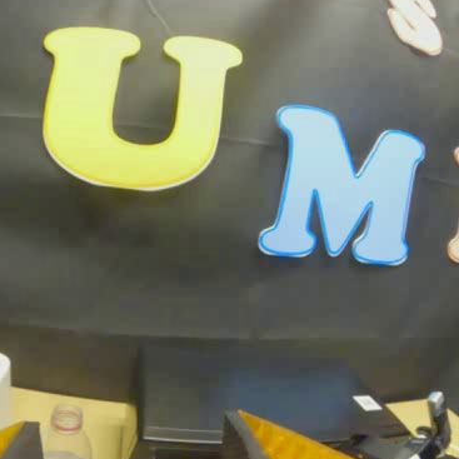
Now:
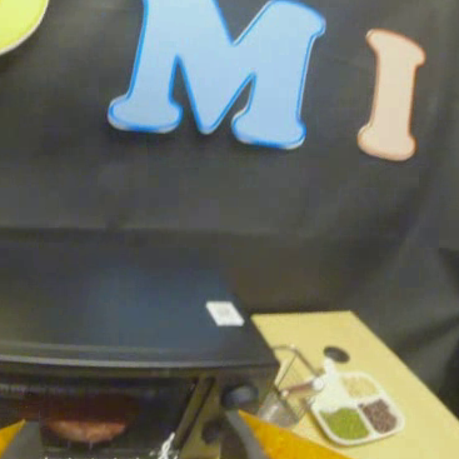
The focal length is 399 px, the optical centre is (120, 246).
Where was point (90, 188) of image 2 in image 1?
[242, 302]
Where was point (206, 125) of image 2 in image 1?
[334, 250]
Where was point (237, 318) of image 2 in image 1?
[376, 405]
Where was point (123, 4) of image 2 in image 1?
[271, 139]
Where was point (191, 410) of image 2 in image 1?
out of view
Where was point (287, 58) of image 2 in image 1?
[396, 185]
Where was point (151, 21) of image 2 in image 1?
[295, 158]
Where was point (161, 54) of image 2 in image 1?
[302, 188]
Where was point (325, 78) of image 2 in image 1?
[423, 197]
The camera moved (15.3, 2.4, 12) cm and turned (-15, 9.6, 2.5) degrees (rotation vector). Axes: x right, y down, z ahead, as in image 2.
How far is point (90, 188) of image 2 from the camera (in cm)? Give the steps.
Match in image 1: (242, 302)
Lens distortion: too large to triangulate
Estimated depth ≈ 63.3 cm
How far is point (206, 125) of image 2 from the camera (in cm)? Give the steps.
Match in image 1: (334, 250)
Lens distortion: too large to triangulate
Estimated depth ≈ 62.2 cm
